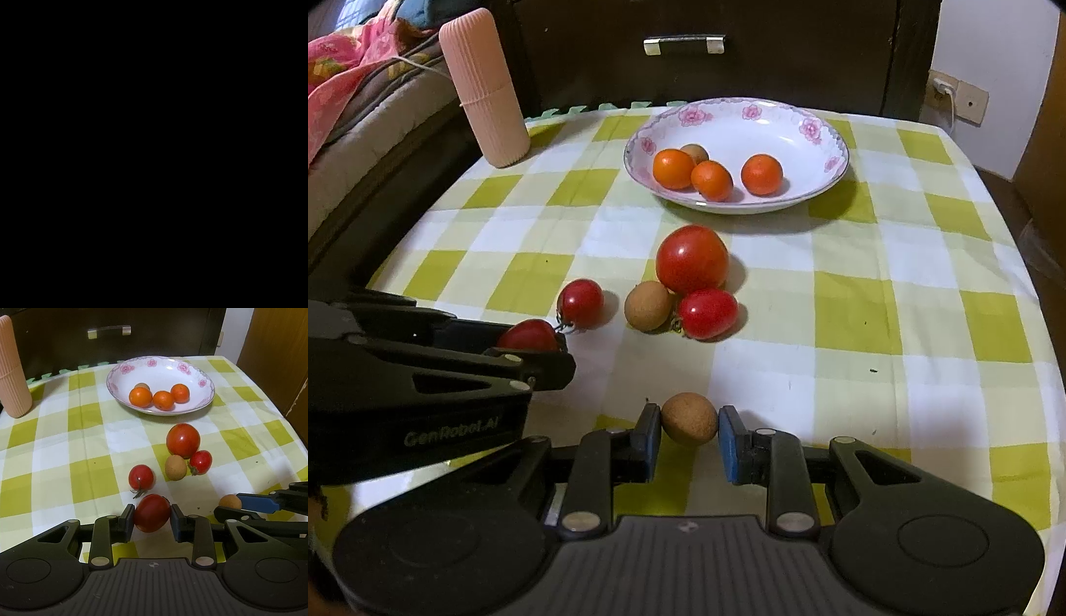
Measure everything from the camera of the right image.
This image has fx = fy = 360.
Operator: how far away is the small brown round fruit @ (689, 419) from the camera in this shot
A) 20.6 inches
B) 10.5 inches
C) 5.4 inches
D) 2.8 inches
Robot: C
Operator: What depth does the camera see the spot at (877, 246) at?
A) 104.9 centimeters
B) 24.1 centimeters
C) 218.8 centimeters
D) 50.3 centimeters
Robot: B
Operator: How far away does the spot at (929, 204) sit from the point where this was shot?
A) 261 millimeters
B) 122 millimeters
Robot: A
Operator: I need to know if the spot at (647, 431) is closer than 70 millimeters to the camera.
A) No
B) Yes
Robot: A
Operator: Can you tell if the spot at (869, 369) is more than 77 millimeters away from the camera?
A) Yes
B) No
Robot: A
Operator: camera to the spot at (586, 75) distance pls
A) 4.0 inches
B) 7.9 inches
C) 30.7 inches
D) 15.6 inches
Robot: D
